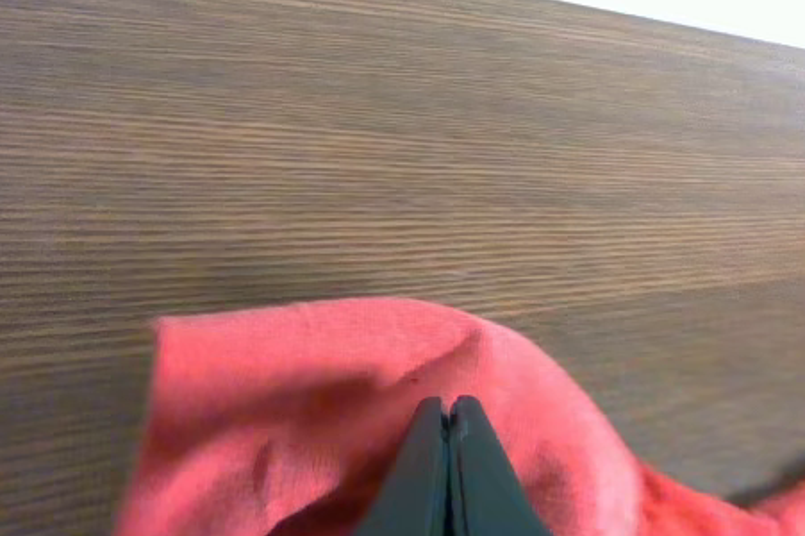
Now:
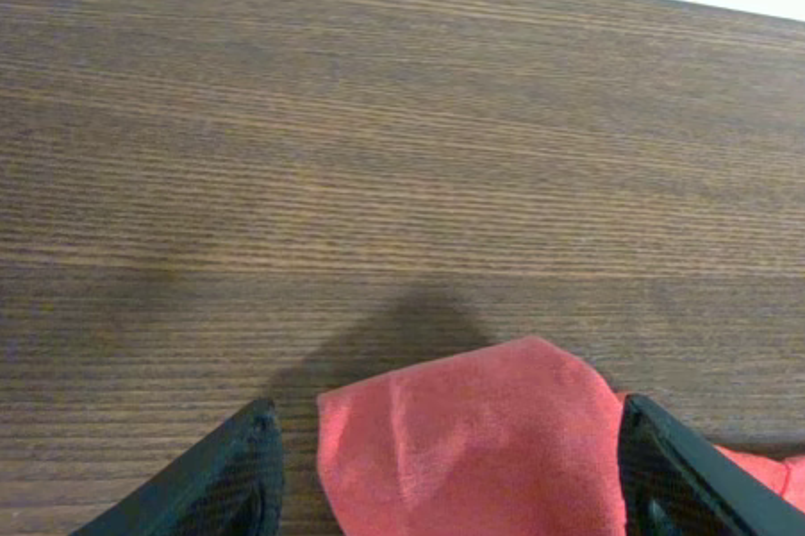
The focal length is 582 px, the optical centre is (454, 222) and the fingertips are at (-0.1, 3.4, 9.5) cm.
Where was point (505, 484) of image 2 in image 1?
out of view
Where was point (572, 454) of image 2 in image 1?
out of view
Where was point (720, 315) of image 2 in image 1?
[631, 346]
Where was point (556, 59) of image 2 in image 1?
[399, 56]
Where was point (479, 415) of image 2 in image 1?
out of view
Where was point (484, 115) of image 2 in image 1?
[314, 124]
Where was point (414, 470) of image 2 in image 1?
out of view
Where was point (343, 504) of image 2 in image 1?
out of view
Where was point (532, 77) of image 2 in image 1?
[371, 77]
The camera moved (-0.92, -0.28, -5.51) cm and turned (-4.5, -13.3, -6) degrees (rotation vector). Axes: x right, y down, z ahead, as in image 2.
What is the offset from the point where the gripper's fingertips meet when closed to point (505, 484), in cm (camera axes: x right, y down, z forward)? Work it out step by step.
Match in image 1: out of view, so can't triangulate
Estimated depth ~ 14.9 cm
Right of the camera = (x - centre x) * depth / focal length = (505 - 454) * 14.9 / 582 = 1.3 cm
Down from the camera = (y - centre y) * depth / focal length = (484 - 222) * 14.9 / 582 = 6.7 cm
Offset = (right, down, depth) - fingertips = (1.3, 6.7, 14.9) - (-0.1, 3.4, 9.5) = (1.4, 3.3, 5.4) cm
Is that point where the fingertips would close? no
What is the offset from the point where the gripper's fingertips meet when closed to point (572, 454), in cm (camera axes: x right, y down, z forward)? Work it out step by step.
Match in image 1: out of view, so can't triangulate
Estimated depth ~ 14.9 cm
Right of the camera = (x - centre x) * depth / focal length = (572 - 454) * 14.9 / 582 = 3.0 cm
Down from the camera = (y - centre y) * depth / focal length = (454 - 222) * 14.9 / 582 = 5.9 cm
Offset = (right, down, depth) - fingertips = (3.0, 5.9, 14.9) - (-0.1, 3.4, 9.5) = (3.1, 2.5, 5.4) cm
Is that point where the fingertips would close? no
